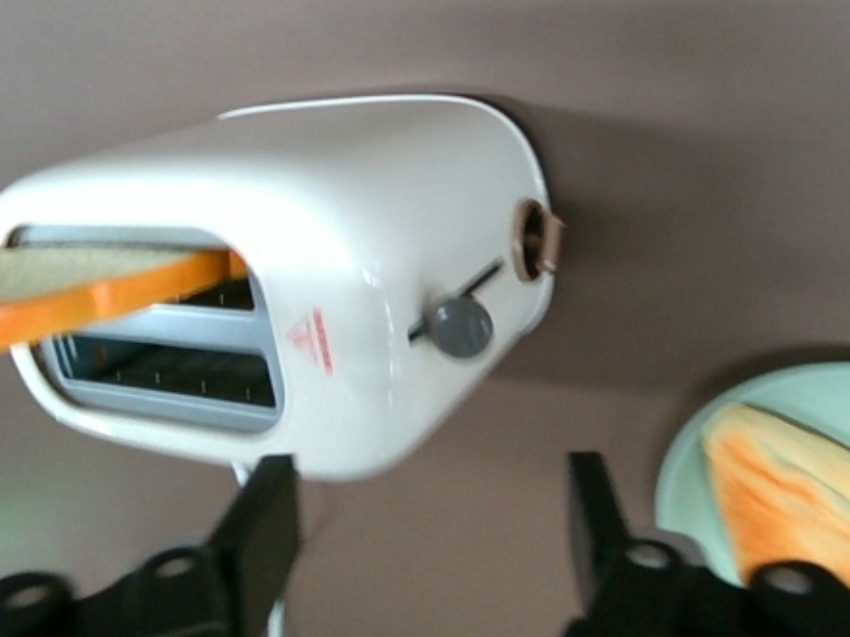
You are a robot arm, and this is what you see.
Is the fingertip distance to the button at (460, 328) shorter than 2.1 inches? Write 1 for yes and 0 for no. 0
